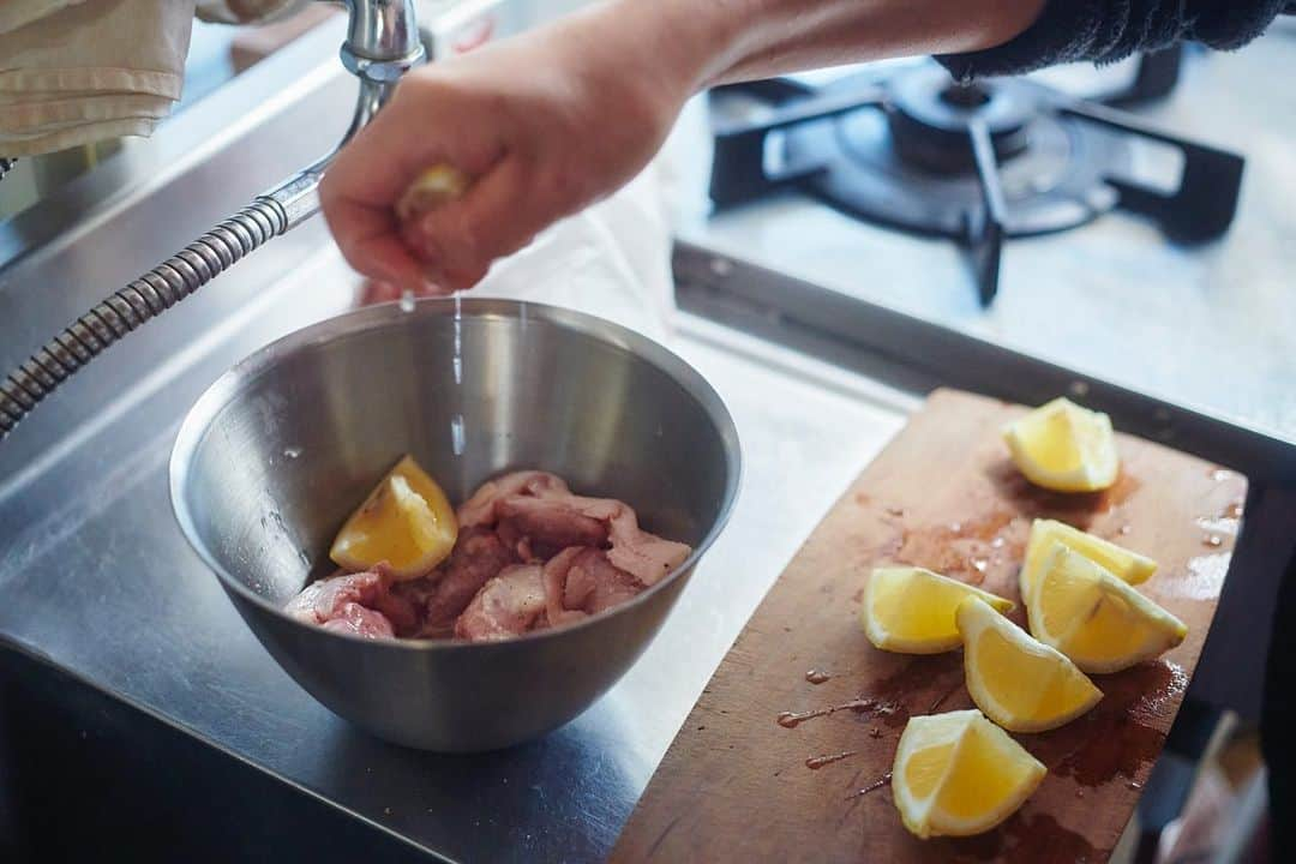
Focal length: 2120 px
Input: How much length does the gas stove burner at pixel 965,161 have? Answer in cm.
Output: 25.5 cm.
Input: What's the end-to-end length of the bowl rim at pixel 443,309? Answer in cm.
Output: 20.1 cm.
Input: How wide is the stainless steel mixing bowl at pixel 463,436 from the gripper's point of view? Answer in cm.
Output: 20.6 cm.
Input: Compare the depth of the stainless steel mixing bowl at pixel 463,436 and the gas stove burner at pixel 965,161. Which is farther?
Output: The gas stove burner.
